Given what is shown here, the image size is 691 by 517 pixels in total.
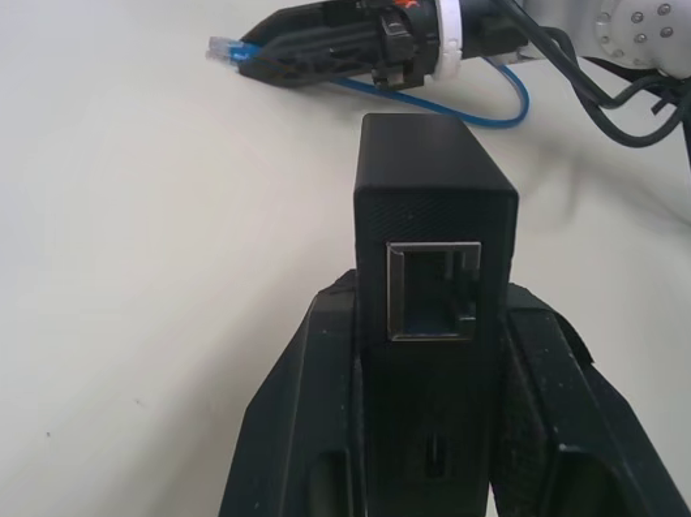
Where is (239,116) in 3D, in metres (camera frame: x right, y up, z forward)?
(-0.054, 0.073, 0.264)

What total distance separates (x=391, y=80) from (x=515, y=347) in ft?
0.75

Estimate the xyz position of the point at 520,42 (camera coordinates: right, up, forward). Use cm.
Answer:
(9.3, 11.5, 26.3)

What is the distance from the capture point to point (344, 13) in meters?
0.26

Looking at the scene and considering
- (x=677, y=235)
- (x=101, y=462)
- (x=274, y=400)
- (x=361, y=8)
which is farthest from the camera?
(x=677, y=235)

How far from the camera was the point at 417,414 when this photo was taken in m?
0.08

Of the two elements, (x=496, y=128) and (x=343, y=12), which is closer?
(x=343, y=12)

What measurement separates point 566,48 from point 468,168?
0.23 m

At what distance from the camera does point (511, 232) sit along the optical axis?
0.07 meters

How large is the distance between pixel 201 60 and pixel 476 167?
257mm

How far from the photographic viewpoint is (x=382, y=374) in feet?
0.24

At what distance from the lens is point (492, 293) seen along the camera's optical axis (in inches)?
2.70

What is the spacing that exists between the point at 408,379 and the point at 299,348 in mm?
17

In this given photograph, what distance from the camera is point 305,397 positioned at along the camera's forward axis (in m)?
0.06

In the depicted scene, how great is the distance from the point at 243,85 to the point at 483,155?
234 millimetres

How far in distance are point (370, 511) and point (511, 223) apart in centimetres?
5.1

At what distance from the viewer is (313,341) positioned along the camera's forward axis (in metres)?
0.07

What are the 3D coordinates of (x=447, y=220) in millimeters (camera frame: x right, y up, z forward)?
(14, 5, 67)

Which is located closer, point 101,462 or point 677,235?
point 101,462

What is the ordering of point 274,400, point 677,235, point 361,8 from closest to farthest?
point 274,400 → point 361,8 → point 677,235

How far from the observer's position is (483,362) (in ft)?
0.24

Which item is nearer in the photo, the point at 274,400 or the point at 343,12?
the point at 274,400

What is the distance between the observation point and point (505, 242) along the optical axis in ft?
0.22
